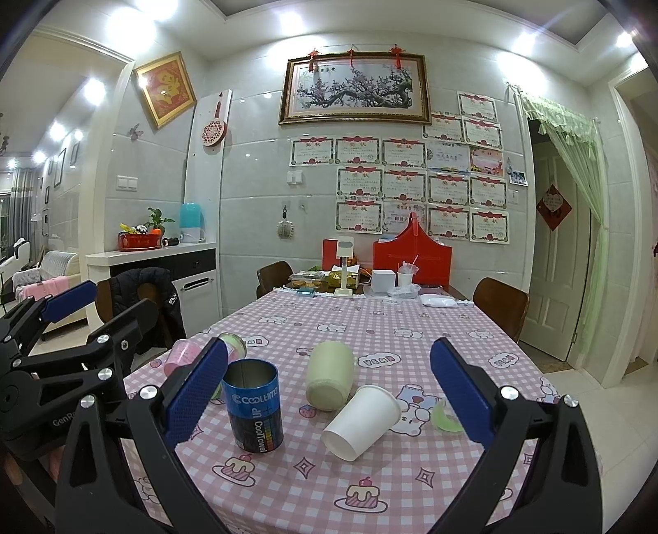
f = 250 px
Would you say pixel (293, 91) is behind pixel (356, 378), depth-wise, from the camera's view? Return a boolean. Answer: True
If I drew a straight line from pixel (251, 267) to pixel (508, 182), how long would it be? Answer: 1.79m
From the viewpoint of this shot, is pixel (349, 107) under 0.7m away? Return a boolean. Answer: False
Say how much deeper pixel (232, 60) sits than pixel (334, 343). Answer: 1.06m
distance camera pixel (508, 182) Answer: 1.23m
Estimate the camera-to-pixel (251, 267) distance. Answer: 1.66m
